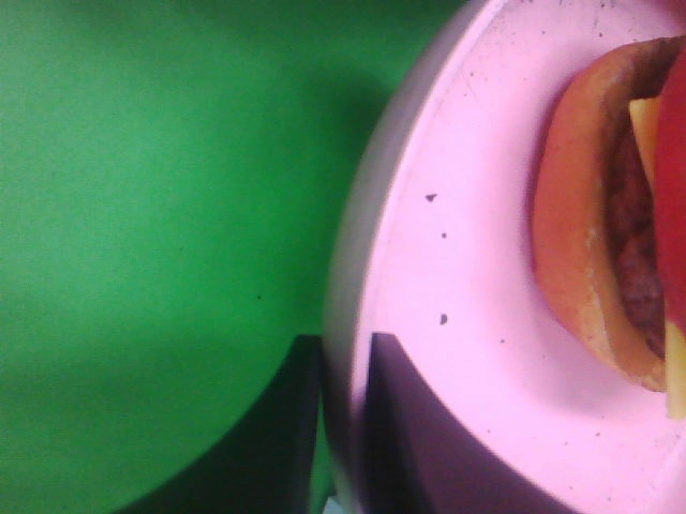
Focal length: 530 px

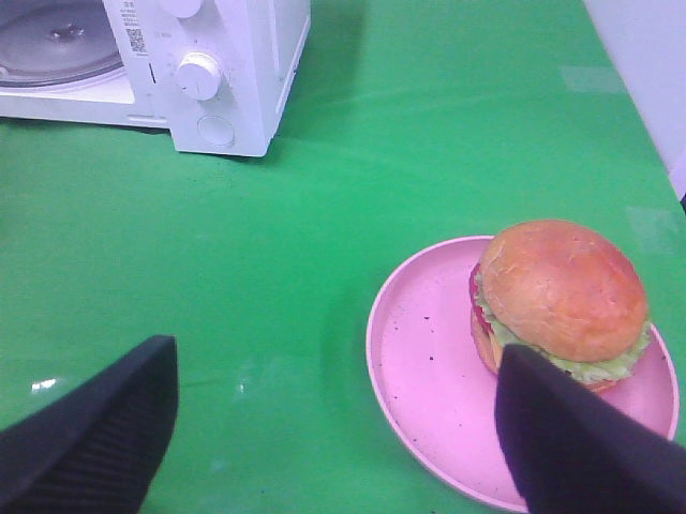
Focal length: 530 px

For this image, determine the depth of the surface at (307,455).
36.4 cm

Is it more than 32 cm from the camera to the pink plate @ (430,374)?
yes

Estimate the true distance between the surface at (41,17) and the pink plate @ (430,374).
59.9 cm

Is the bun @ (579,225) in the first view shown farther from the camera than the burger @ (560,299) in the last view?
no

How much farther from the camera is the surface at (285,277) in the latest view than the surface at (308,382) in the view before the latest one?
36.0 cm

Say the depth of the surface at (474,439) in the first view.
8.1 cm

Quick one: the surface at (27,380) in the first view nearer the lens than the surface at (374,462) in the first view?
no

